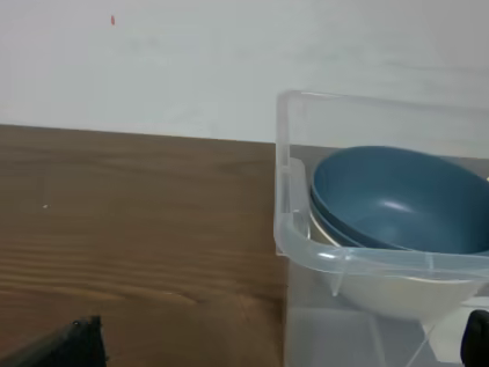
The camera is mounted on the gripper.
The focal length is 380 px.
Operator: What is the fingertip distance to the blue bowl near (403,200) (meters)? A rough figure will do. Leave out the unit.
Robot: 0.31
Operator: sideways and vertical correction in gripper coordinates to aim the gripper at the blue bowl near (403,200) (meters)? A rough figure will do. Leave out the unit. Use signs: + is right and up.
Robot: (0.13, -0.09)
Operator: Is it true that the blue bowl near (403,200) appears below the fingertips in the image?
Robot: no
